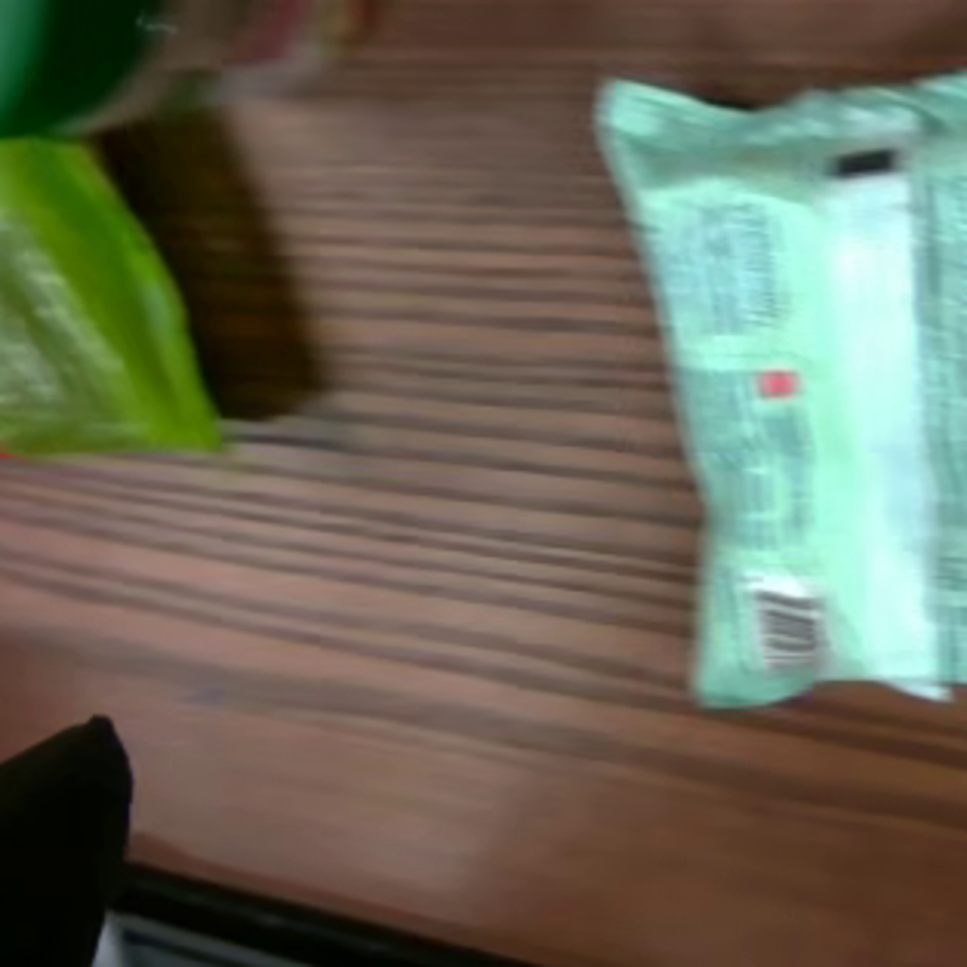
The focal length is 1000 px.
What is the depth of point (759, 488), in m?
0.18
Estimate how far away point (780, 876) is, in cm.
25.2
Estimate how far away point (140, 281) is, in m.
0.22
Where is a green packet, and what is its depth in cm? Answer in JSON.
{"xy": [873, 220], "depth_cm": 15.3}
